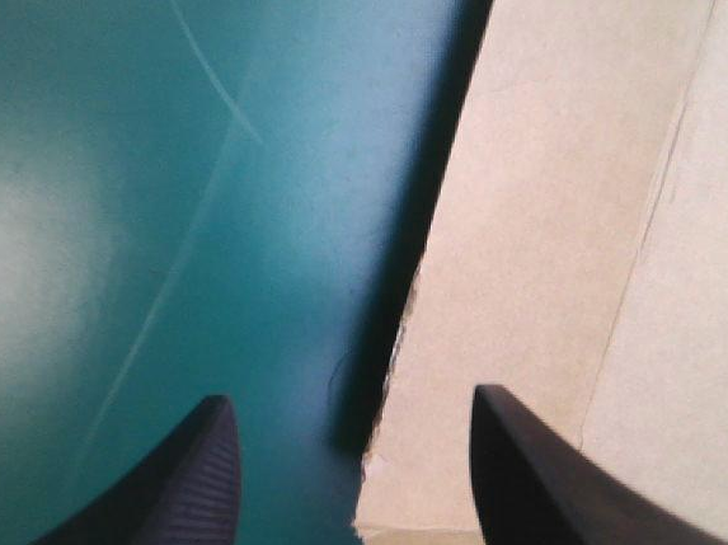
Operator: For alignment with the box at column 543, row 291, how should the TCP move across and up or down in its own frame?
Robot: 7.8 centimetres right, 2.5 centimetres down
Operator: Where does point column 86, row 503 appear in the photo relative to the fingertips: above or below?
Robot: Below
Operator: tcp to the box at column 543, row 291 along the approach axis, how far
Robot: Approximately 13.3 centimetres
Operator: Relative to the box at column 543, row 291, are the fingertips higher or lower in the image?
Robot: Lower
